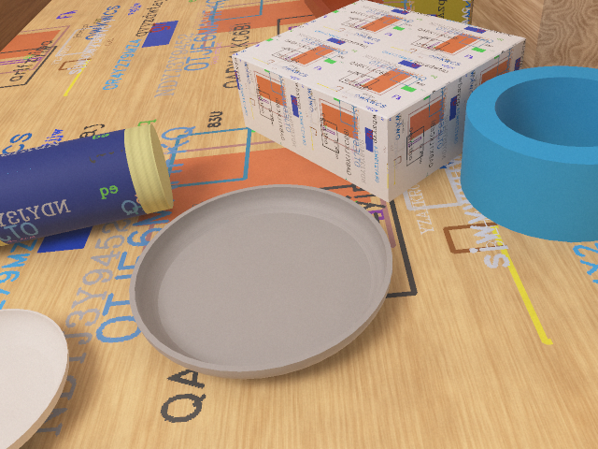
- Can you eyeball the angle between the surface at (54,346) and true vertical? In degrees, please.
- 45°
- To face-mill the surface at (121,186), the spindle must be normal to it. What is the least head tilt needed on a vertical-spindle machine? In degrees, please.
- 73°
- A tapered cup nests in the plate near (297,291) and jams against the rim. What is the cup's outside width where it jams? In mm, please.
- 125 millimeters
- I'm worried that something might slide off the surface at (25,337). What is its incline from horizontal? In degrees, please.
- 39°
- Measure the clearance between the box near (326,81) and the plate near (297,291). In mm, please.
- 27 millimeters
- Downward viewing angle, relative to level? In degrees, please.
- 39°
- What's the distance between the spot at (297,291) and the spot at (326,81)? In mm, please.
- 133 millimeters
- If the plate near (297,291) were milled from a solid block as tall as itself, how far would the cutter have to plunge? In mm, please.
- 13 millimeters
